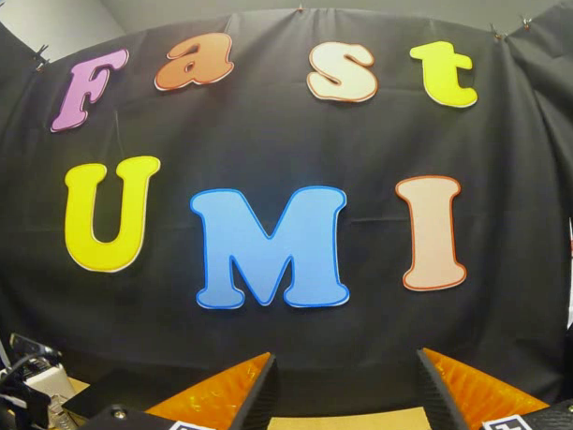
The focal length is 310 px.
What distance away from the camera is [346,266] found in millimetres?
622

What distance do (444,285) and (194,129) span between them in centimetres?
71.9

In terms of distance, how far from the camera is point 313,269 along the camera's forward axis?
0.62 metres

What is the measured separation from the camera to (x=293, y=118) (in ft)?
2.20

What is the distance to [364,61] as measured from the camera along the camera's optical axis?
2.259ft

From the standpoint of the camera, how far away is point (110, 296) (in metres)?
0.63

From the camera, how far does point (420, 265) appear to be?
602mm

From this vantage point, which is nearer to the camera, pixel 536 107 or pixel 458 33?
pixel 536 107

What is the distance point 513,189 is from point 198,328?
0.85 m

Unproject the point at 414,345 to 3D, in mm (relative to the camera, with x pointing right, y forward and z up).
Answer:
(284, 578, -341)

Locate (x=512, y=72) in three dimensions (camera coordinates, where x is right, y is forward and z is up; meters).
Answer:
(0.664, 0.620, 0.526)

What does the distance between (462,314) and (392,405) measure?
0.31 m

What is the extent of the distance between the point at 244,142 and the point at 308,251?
1.028 feet

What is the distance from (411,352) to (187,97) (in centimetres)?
89.0

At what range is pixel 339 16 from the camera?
738 mm

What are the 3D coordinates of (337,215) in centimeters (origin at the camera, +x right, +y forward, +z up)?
(10.9, 63.5, -0.2)

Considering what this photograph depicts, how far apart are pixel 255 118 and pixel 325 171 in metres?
0.23

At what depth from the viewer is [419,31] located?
707 millimetres

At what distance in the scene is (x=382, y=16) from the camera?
2.391 feet
